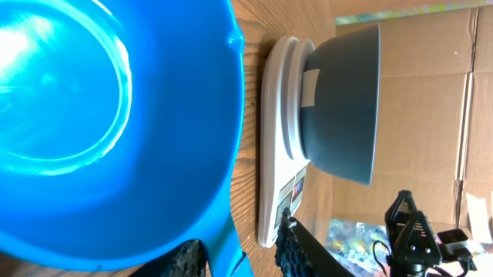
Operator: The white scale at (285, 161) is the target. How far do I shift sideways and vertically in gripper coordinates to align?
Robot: In gripper coordinates, pointing the fingers straight at the white scale at (285, 161) calls for a shift of 3.9 cm right and 6.1 cm down.
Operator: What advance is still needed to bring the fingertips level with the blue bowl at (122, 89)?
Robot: The remaining forward travel before the fingers are even with the blue bowl at (122, 89) is 3.3 cm.
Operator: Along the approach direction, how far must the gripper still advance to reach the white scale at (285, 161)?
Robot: Counting only the direction the gripper points, the white scale at (285, 161) is ahead of the jaw tips by 14.9 cm.
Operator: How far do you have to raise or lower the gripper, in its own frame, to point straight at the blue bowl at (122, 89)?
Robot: The up/down offset of the blue bowl at (122, 89) from the tool axis, in the end effector's frame, is 4.5 cm up.
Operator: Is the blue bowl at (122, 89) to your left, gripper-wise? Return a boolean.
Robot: True
